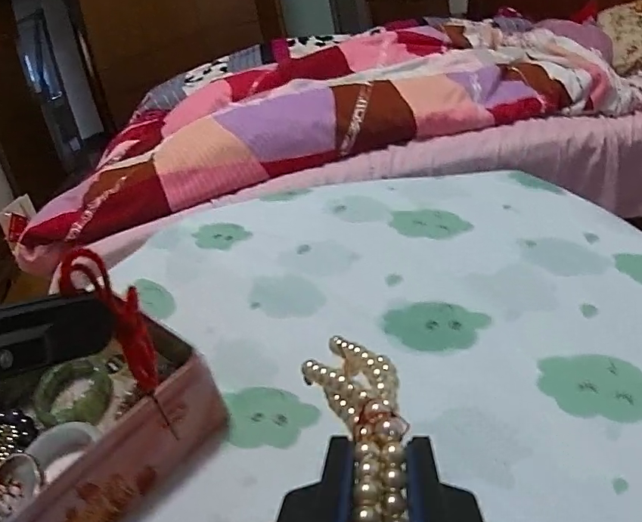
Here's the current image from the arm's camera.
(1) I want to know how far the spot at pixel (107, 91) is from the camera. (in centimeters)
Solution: 297.1 cm
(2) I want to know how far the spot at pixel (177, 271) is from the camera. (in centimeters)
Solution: 39.8 cm
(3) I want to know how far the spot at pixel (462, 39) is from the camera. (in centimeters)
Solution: 140.6 cm
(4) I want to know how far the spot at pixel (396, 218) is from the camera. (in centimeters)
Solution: 38.8 cm
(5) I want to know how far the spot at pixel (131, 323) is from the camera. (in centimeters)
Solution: 14.3 cm
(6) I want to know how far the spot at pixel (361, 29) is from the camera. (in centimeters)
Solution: 317.9 cm
